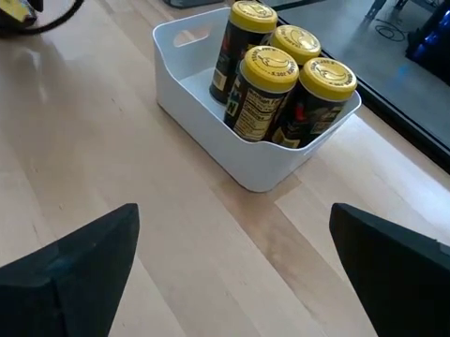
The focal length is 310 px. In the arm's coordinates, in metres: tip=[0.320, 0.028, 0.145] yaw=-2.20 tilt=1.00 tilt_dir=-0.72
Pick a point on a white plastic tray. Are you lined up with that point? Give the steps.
White plastic tray: pixel (258, 163)
Where the gripper would land if lowered straight down: (193, 311)
Offset right in the picture ≈ 0.049 m
Offset up in the picture ≈ 0.116 m
Picture right, in the arm's axes = (cos(yaw), sin(yaw)) = (cos(-2.20), sin(-2.20)) = (-0.589, -0.808)
Picture up, in the arm's axes = (-sin(yaw), cos(yaw)) = (0.808, -0.589)
Move = offset right × picture right + offset up × picture up = 0.049 × (-0.589, -0.808) + 0.116 × (0.808, -0.589) = (0.065, -0.108) m
Goal = tip + move = (0.320, 0.028) + (0.065, -0.108) = (0.385, -0.080) m
Distance to move = √(0.065² + (-0.108)²) = 0.126 m
Lined up (within 0.02 m)? 0.126 ≥ 0.02, so no
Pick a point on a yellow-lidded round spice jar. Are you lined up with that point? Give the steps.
Yellow-lidded round spice jar: pixel (324, 88)
Where the gripper would land if lowered straight down: (193, 311)
Offset right in the picture ≈ 0.095 m
Offset up in the picture ≈ 0.155 m
Picture right, in the arm's axes = (cos(yaw), sin(yaw)) = (cos(-2.20), sin(-2.20)) = (-0.589, -0.808)
Picture up, in the arm's axes = (-sin(yaw), cos(yaw)) = (0.808, -0.589)
Move = offset right × picture right + offset up × picture up = 0.095 × (-0.589, -0.808) + 0.155 × (0.808, -0.589) = (0.069, -0.168) m
Goal = tip + move = (0.320, 0.028) + (0.069, -0.168) = (0.389, -0.140) m
Distance to move = √(0.069² + (-0.168)²) = 0.182 m
Lined up (within 0.02 m)? 0.182 ≥ 0.02, so no
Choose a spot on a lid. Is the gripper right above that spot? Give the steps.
Lid: pixel (268, 65)
Where the gripper would land if lowered straight down: (193, 311)
Offset right in the picture ≈ 0.045 m
Offset up in the picture ≈ 0.168 m
Picture right, in the arm's axes = (cos(yaw), sin(yaw)) = (cos(-2.20), sin(-2.20)) = (-0.589, -0.808)
Picture up, in the arm's axes = (-sin(yaw), cos(yaw)) = (0.808, -0.589)
Move = offset right × picture right + offset up × picture up = 0.045 × (-0.589, -0.808) + 0.168 × (0.808, -0.589) = (0.109, -0.135) m
Goal = tip + move = (0.320, 0.028) + (0.109, -0.135) = (0.429, -0.107) m
Distance to move = √(0.109² + (-0.135)²) = 0.174 m
Lined up (within 0.02 m)? 0.174 ≥ 0.02, so no
